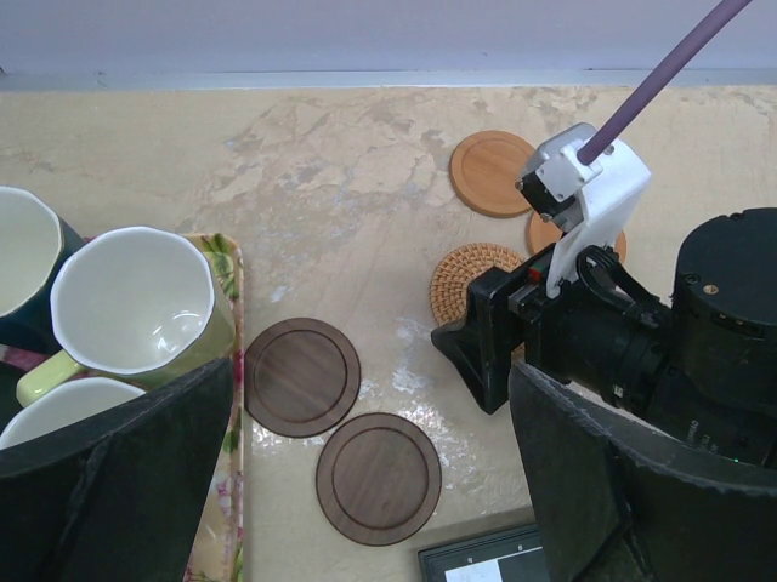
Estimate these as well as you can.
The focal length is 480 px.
how far till the fingertips are even with the dark blue cup at x=39, y=241
Report lengths in mm.
About 123 millimetres, forward only.
Need to know: does aligning with the dark blue cup at x=39, y=241 require a leftward move of the jaws?
yes
In gripper-forward terms, how far away is the dark coaster at x=304, y=370 from the tips? Report lengths in mm.
115 millimetres or so.
Estimate the straight-line distance from the gripper tips to the woven coaster at x=474, y=260. Report lengths in mm.
roughly 269 millimetres
Left or right: where is the dark coaster at x=304, y=370 relative to the jaws?
Pretty sure it's left.
Side offset from my fingertips to the tan coaster at x=487, y=163? Report lengths in mm.
Something like 94 millimetres to the right.
